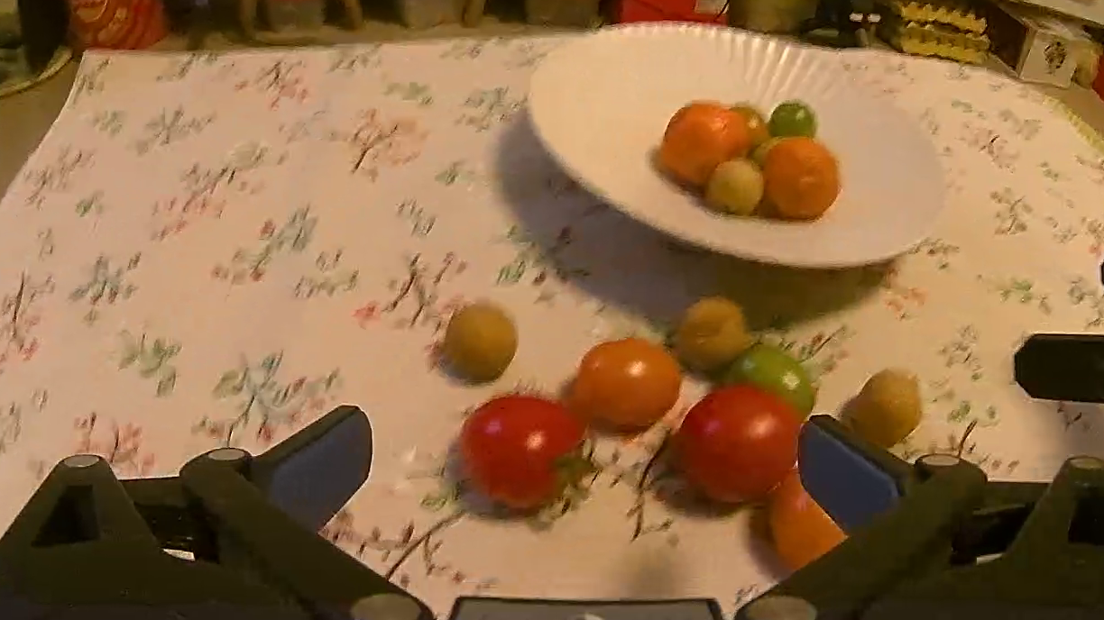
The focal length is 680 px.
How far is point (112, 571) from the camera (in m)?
0.055
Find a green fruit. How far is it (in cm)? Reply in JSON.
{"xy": [768, 368], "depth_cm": 22.4}
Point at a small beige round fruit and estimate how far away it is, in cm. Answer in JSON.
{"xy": [482, 339], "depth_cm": 22.8}
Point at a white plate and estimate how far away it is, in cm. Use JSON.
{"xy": [607, 91], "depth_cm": 34.5}
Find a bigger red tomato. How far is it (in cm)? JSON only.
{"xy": [522, 441], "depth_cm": 18.9}
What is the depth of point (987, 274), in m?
0.303
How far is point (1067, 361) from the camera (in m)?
0.147
